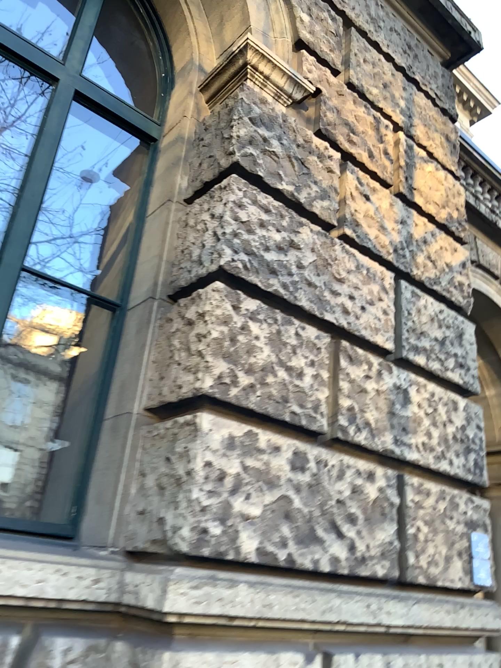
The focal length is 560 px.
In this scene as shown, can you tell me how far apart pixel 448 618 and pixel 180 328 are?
1731 mm

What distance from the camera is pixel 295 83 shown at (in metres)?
2.83

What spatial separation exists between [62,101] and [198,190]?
2.54 ft

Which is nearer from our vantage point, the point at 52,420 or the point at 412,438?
the point at 52,420

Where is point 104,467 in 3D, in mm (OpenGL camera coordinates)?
(-553, -533, -2123)

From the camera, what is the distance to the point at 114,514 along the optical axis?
201 centimetres

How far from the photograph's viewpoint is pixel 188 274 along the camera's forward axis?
2266 millimetres

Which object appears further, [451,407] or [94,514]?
[451,407]

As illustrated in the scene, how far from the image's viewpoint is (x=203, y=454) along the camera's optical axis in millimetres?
1864

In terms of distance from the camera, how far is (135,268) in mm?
2555

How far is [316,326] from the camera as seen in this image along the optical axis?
8.00 feet

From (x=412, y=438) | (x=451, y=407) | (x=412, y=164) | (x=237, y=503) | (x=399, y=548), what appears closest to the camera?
(x=237, y=503)

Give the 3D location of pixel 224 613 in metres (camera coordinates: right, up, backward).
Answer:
(-0.08, -0.89, -1.73)

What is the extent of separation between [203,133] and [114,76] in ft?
5.39

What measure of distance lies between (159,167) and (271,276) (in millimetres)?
914

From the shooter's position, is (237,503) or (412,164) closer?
(237,503)

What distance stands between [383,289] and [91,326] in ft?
5.77

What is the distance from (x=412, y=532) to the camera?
2463 mm

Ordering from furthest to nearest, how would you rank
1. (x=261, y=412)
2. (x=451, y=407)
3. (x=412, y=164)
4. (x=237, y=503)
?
(x=412, y=164)
(x=451, y=407)
(x=261, y=412)
(x=237, y=503)

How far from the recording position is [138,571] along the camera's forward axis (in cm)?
170

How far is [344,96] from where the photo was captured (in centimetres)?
313

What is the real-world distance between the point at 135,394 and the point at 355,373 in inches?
38.4

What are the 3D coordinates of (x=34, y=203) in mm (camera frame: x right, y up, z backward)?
(-913, 523, -2361)
